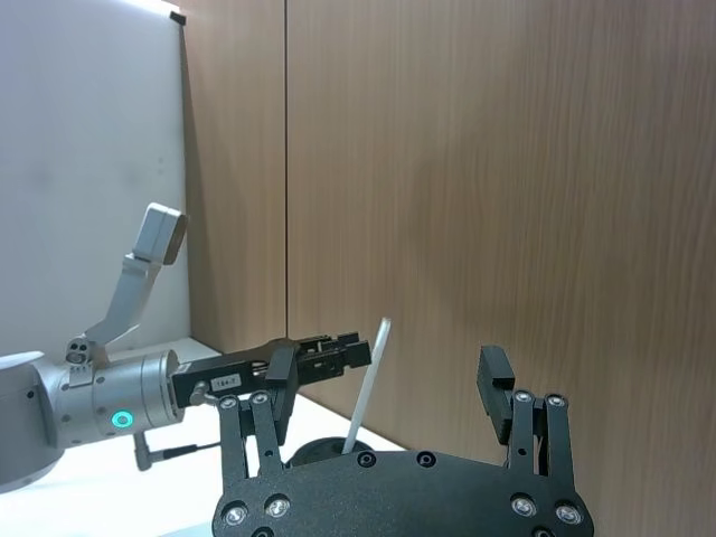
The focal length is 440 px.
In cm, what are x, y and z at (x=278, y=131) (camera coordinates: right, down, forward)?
(-12.6, -21.1, 67.5)

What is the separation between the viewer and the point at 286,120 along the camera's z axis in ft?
2.156

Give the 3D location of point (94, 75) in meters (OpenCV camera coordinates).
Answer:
(-0.451, -0.328, 0.738)

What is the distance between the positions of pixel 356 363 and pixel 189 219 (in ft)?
2.277

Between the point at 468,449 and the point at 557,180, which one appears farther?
the point at 468,449

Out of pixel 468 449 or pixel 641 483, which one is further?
pixel 468 449

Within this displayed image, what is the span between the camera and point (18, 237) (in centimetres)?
69.9

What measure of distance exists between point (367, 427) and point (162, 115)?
0.683m

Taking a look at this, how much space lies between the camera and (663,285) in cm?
34.8

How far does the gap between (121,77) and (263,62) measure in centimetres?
28.8

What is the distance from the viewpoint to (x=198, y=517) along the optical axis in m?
0.443

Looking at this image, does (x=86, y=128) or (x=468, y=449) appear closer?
(x=468, y=449)

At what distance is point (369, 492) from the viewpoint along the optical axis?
0.355 feet

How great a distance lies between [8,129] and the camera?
66.5 centimetres

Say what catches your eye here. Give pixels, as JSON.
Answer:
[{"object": "cup", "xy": [326, 450]}]

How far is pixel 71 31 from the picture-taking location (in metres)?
0.701

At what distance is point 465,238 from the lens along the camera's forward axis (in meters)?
0.470

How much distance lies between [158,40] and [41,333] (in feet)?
1.855
